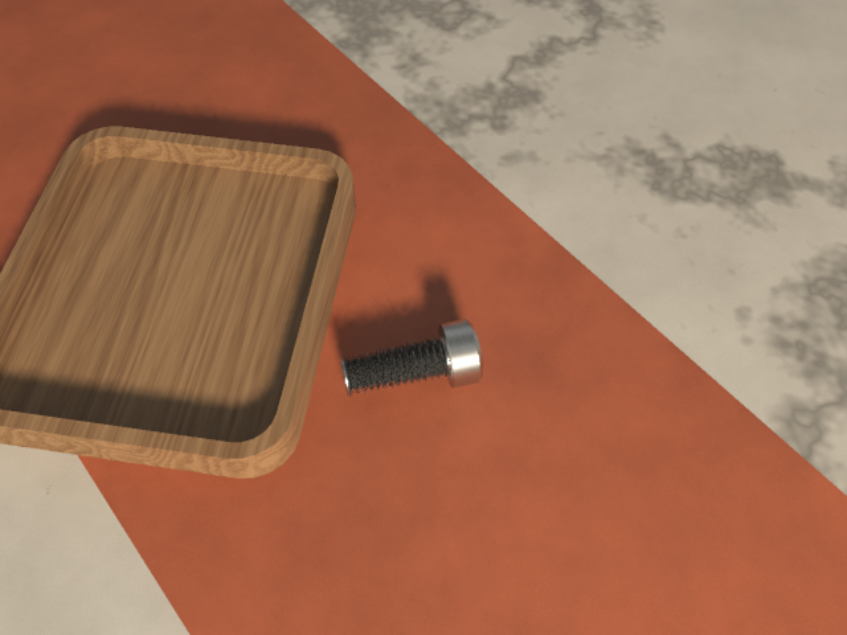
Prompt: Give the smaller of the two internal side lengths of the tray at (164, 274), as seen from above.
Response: approximately 5.7 inches

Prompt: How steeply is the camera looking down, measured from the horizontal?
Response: approximately 58 deg

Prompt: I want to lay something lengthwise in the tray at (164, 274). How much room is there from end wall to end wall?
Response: approximately 6.6 inches

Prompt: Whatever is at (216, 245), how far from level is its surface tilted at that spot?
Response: approximately 0 deg

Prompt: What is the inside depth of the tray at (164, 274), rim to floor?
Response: approximately 0.6 inches

